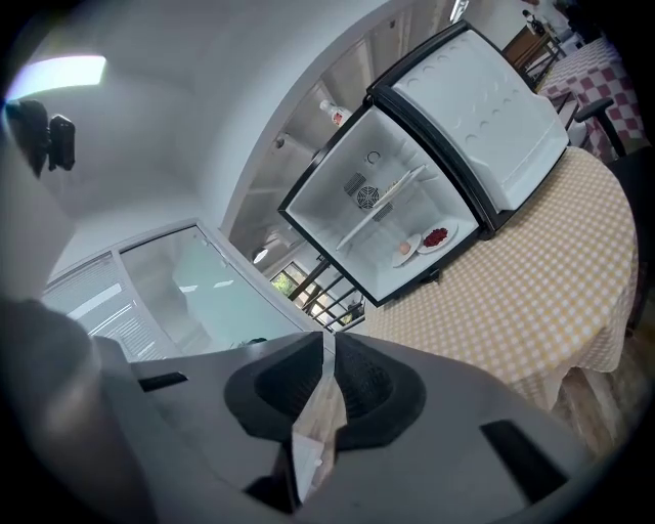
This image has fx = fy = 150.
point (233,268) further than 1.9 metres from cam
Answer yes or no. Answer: No
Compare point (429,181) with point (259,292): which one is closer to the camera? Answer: Point (429,181)
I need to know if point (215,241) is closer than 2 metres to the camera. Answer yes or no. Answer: Yes
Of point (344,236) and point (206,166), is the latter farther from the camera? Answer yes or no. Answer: Yes
